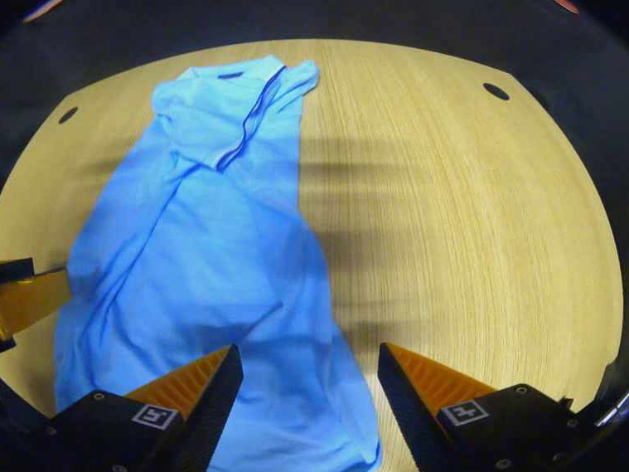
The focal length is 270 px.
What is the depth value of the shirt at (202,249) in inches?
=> 7.6 inches
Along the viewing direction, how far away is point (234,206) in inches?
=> 8.3 inches
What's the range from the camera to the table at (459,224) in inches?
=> 8.3 inches
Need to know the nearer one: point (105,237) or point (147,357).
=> point (147,357)
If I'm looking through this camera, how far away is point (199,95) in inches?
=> 10.7 inches
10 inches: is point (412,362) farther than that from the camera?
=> no
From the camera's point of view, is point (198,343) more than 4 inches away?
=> yes
